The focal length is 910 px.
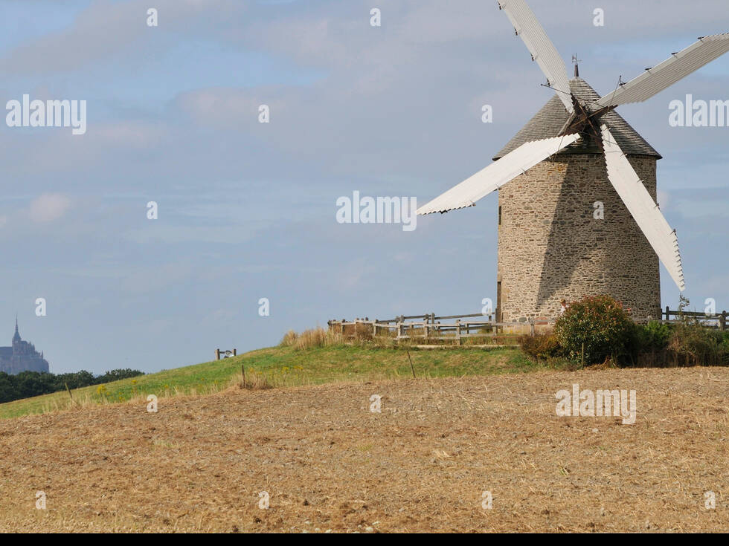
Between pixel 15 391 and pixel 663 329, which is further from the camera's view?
pixel 15 391

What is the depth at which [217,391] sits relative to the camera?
27.9 m

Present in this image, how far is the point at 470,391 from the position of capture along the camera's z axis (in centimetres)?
2463

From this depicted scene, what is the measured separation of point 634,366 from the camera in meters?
30.5

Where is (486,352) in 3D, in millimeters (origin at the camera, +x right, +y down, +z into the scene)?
(4469, 2903, 33388)

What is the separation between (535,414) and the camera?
68.2ft

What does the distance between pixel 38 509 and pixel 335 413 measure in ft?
30.9

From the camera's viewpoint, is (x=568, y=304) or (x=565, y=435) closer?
(x=565, y=435)

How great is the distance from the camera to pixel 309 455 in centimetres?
1700

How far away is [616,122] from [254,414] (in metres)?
22.7

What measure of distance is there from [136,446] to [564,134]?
2413cm

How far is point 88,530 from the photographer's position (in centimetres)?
1145

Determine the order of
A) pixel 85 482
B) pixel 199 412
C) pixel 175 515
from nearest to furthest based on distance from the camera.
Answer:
pixel 175 515, pixel 85 482, pixel 199 412

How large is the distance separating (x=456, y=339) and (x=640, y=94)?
1242cm

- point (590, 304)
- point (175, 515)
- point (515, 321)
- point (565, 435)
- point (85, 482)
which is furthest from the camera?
point (515, 321)

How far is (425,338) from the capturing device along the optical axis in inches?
1419

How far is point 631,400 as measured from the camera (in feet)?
72.1

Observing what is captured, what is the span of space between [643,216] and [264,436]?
67.6 feet

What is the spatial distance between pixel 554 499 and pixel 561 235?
24502mm

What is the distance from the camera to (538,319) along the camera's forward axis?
36.9 m

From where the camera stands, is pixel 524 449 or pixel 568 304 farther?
pixel 568 304

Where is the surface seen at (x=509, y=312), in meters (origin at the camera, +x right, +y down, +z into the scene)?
(6.05, 1.65, 38.18)

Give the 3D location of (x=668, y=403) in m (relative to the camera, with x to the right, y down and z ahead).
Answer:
(7.14, 3.07, 21.46)
